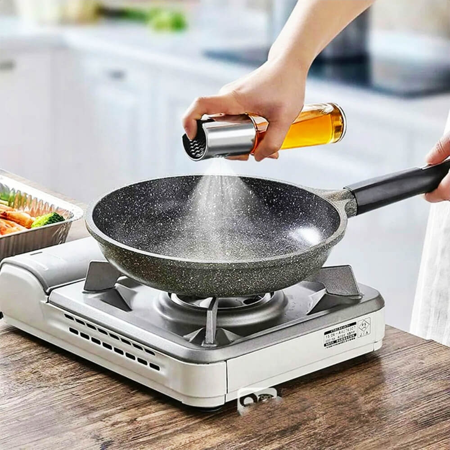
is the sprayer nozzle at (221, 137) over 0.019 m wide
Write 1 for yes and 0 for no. 1
